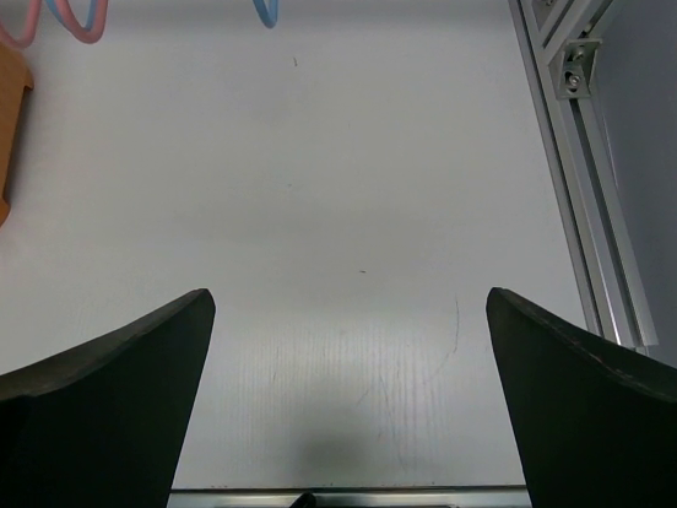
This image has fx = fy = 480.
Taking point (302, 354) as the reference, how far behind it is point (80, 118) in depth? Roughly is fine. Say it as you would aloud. Sixty-five millimetres.
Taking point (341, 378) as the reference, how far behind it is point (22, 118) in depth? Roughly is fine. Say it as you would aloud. Sixty-nine millimetres.
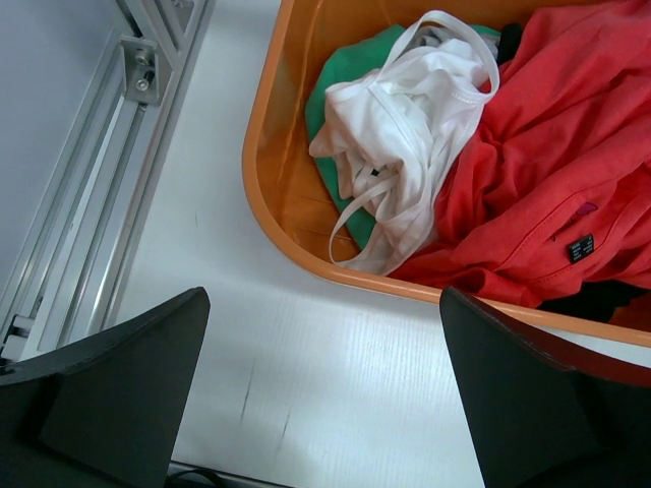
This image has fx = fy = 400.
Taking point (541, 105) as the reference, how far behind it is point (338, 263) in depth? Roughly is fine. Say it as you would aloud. Eighty-nine millimetres.
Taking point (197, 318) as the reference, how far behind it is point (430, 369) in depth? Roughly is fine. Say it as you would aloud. Two hundred forty-three millimetres.
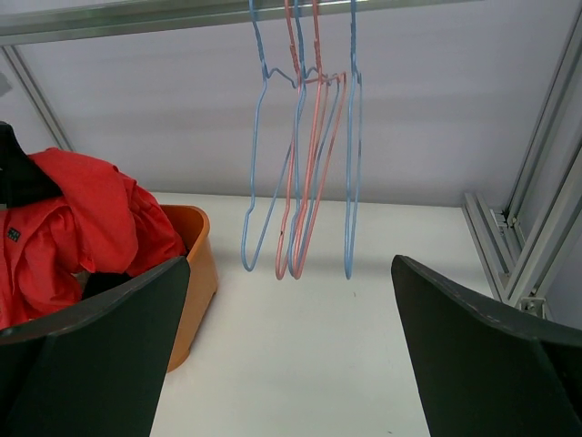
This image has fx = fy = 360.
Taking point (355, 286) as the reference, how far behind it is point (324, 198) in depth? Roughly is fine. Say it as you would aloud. Two hundred thirty-nine millimetres.
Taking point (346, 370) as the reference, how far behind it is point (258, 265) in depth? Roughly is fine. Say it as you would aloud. One hundred ninety-eight millimetres.
